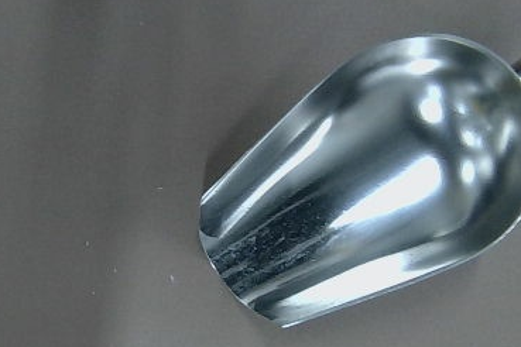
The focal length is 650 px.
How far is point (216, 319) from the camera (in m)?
0.310
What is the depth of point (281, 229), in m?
0.292
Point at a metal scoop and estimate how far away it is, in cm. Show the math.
Location: (376, 178)
Endpoints: (389, 43), (474, 257)
Size in the image = √((474 - 389)² + (257 - 43)²) = 230 px
Actual size ≈ 9.5 cm
Depth = focal length × actual size / size in the image = 650 × 9.5 / 230 = 26.8 cm
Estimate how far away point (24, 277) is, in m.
0.311
